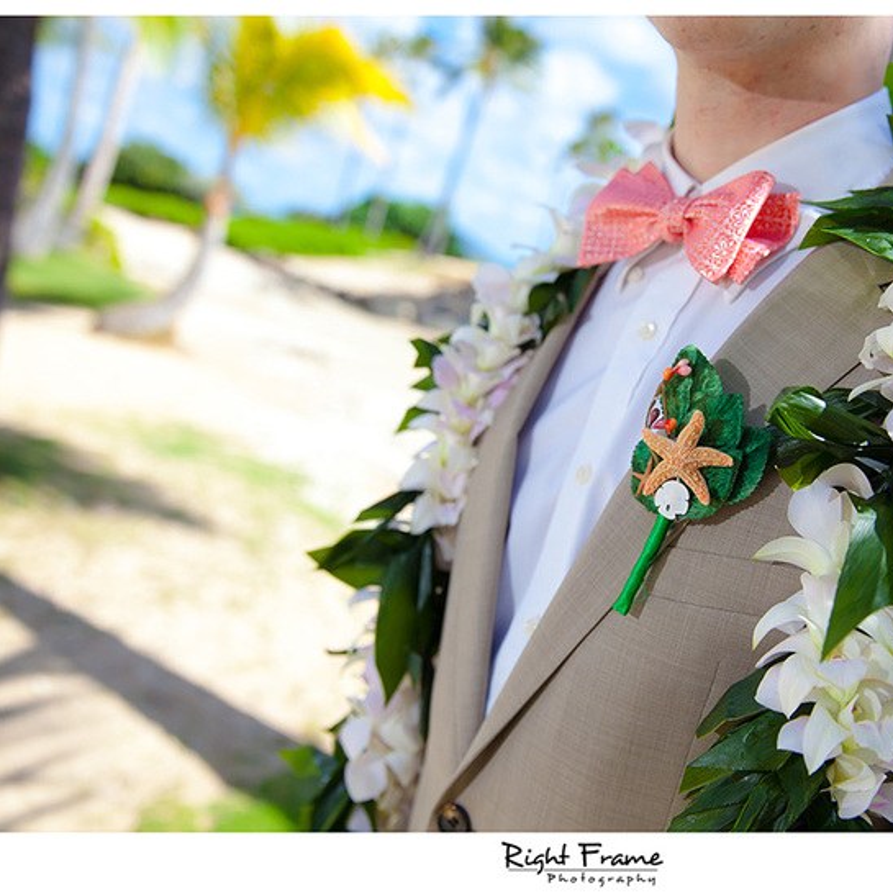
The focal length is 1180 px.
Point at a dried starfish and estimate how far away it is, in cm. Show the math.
Pixel: (684, 459)
Edge pixels: (641, 484), (726, 454)
Span in the image = √((726 - 641)² + (484 - 454)²) = 90 px
Real span ≈ 4.1 cm
Distance from the camera = focal length · real span / span in the image = 1180 · 4.1 / 90 = 53.8 cm
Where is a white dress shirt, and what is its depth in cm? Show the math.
Pixel: (638, 356)
Edge pixels: (490, 705), (883, 90)
Span in the image = √((883 - 490)² + (705 - 90)²) = 730 px
Real span ≈ 37.9 cm
Distance from the camera = focal length · real span / span in the image = 1180 · 37.9 / 730 = 61.3 cm
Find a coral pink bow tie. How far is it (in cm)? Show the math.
Pixel: (693, 220)
Edge pixels: (585, 220), (797, 223)
Span in the image = √((797 - 585)² + (223 - 220)²) = 212 px
Real span ≈ 10.8 cm
Distance from the camera = focal length · real span / span in the image = 1180 · 10.8 / 212 = 60.1 cm
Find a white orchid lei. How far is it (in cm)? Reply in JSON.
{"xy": [831, 457], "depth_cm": 50.4}
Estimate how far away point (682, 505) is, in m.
0.530
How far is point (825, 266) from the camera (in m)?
0.553
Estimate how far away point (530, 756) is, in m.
0.568
